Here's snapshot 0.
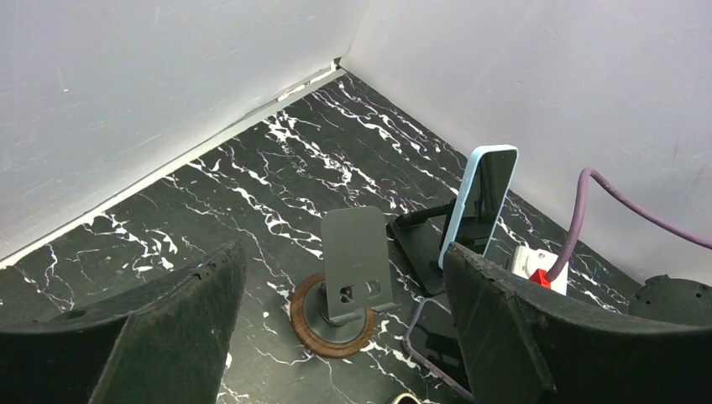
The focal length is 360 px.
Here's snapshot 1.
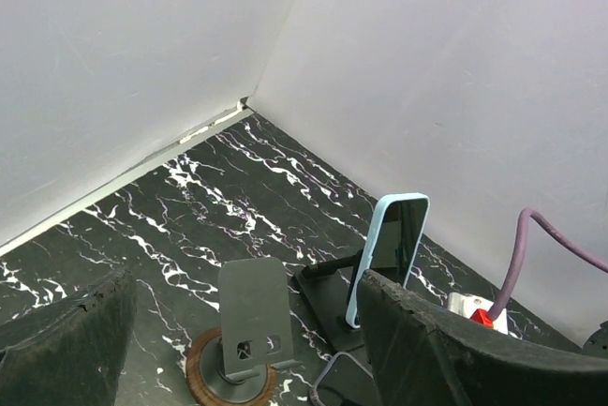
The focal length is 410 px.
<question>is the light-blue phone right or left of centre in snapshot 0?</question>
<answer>right</answer>
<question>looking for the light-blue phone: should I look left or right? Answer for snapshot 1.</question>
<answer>right</answer>
